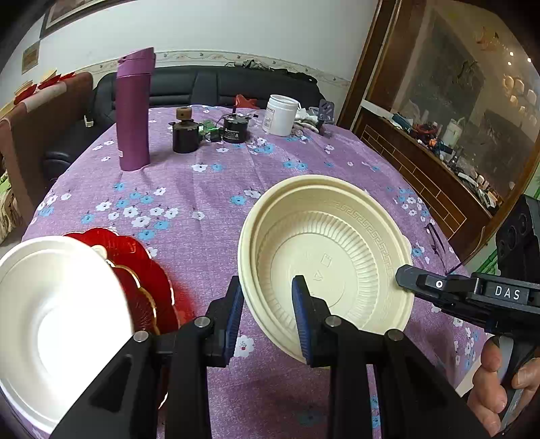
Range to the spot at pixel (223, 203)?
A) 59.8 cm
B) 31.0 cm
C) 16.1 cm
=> B
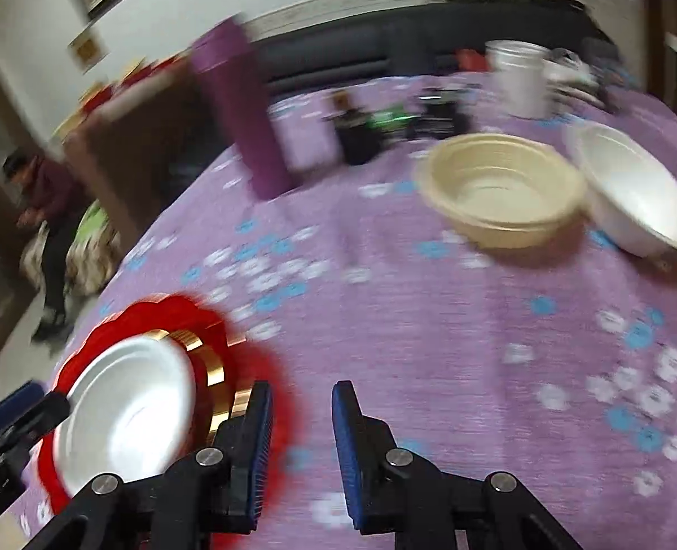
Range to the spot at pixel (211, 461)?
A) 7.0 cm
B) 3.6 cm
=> A
